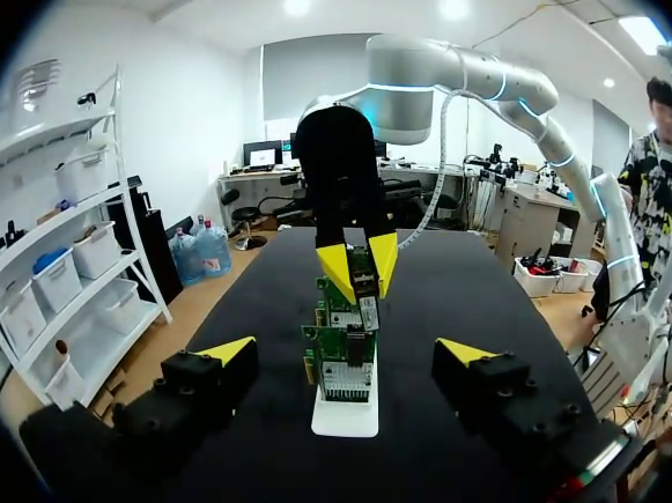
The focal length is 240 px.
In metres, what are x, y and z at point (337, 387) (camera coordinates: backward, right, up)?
(-0.229, 0.000, -0.145)

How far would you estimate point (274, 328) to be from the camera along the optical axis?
40.3cm

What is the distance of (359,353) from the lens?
7.77 inches

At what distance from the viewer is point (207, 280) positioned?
6.226 ft

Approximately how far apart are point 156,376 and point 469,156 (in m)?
3.291

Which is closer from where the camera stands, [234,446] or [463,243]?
[234,446]

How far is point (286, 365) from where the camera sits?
0.329 metres

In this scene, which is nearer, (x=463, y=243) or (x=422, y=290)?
(x=422, y=290)

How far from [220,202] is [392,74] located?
9.378ft

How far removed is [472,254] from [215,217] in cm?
273.8

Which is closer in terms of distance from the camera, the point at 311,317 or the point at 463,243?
the point at 311,317

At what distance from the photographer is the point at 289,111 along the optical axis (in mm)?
2778

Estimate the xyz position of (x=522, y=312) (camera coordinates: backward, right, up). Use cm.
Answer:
(-37.9, 37.9, -12.6)

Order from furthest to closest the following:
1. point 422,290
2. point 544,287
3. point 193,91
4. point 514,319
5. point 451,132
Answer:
point 451,132
point 193,91
point 544,287
point 422,290
point 514,319

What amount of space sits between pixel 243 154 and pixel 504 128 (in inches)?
140.72

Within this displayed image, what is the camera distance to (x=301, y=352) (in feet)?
1.164

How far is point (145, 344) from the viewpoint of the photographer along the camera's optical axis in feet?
3.826

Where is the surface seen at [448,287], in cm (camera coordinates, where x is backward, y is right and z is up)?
(-48.7, 24.4, -7.8)

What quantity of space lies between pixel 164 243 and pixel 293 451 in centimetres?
186.0

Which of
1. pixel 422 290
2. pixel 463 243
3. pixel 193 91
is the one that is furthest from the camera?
pixel 193 91

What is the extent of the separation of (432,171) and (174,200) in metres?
2.657

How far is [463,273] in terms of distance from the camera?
53.0cm

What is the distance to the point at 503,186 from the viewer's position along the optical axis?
1.729 m
